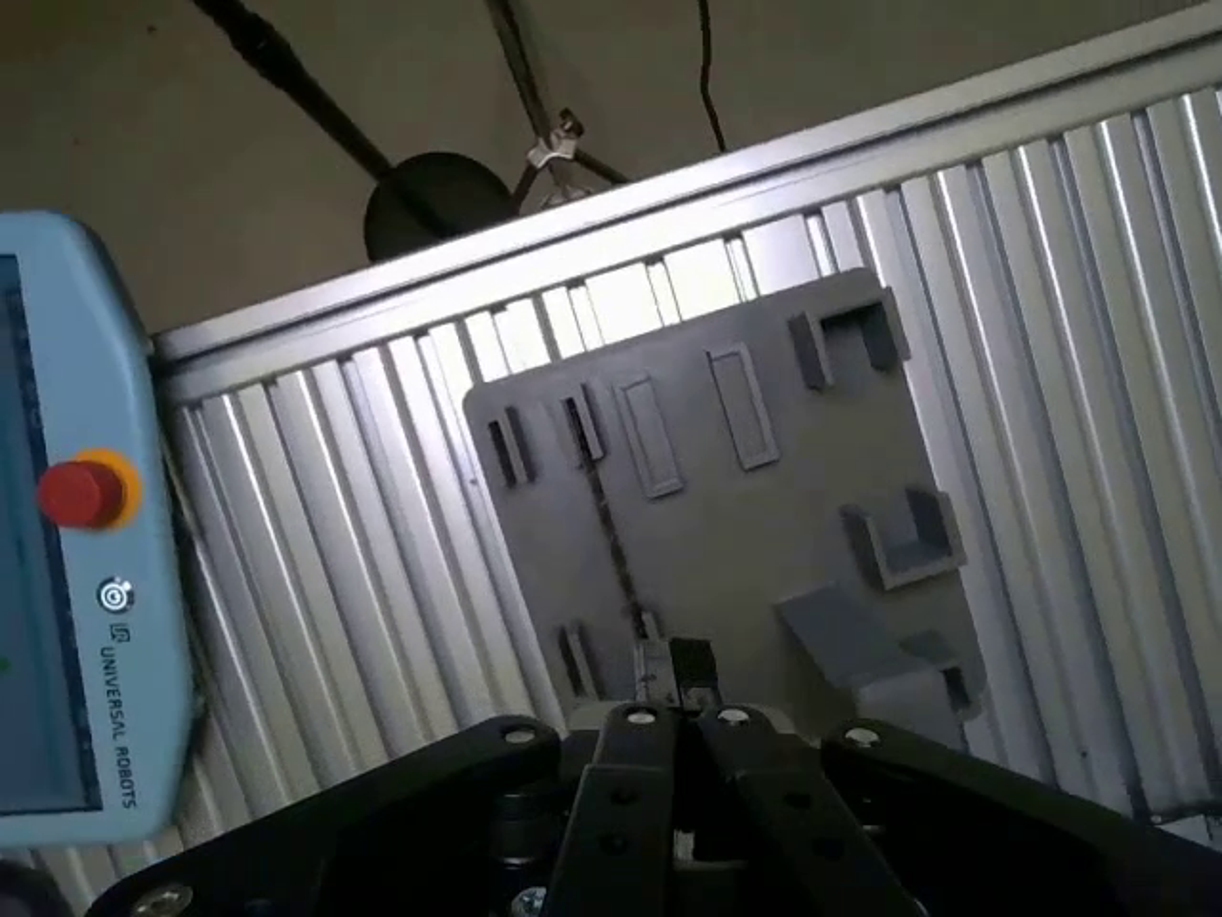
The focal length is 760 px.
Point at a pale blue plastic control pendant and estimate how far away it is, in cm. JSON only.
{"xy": [77, 342], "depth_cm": 32.9}
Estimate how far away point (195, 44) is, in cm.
110.2
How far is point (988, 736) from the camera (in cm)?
37.8
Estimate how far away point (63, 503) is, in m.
0.32
